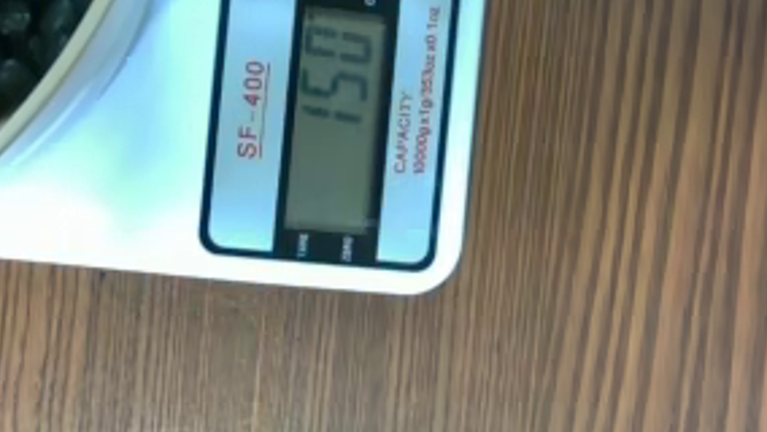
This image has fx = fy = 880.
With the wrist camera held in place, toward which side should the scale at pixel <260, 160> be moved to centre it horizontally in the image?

Right.

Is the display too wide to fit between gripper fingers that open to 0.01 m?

Yes.

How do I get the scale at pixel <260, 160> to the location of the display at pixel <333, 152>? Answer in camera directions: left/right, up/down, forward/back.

0.017 m right / 0.002 m up / 0.001 m forward.

